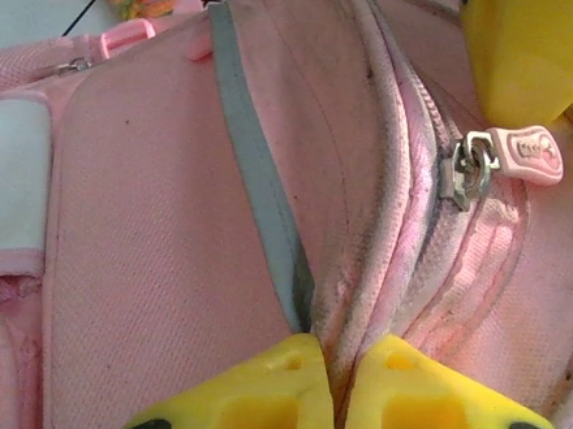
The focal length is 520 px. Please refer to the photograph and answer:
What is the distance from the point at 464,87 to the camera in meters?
0.13

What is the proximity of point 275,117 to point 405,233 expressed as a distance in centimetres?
6.1

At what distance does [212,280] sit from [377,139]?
2.68 inches

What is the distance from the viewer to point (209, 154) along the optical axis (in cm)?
16.8

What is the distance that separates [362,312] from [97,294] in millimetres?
100

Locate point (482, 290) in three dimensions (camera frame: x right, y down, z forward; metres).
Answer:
(0.039, 0.015, 0.102)

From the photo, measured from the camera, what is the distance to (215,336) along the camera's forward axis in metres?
0.14

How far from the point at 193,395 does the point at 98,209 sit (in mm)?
117

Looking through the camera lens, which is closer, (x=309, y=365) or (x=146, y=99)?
(x=309, y=365)

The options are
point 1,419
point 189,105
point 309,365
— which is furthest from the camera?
point 189,105

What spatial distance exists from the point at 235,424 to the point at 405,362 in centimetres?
2.8

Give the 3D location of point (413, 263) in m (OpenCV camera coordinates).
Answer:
(0.022, 0.009, 0.090)

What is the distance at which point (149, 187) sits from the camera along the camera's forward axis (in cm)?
17.4

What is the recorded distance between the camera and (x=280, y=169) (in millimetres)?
128

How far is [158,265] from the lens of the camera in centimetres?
15.6

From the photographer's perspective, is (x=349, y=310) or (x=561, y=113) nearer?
(x=349, y=310)

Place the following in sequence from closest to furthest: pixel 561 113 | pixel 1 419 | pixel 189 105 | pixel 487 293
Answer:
1. pixel 487 293
2. pixel 561 113
3. pixel 1 419
4. pixel 189 105

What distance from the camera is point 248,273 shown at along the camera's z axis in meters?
0.14

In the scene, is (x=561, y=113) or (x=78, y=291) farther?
(x=78, y=291)

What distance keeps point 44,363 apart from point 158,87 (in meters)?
0.10

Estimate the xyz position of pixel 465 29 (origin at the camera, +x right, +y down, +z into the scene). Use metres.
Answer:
(0.046, -0.048, 0.127)

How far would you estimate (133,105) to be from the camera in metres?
0.20

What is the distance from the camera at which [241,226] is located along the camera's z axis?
14.8 cm
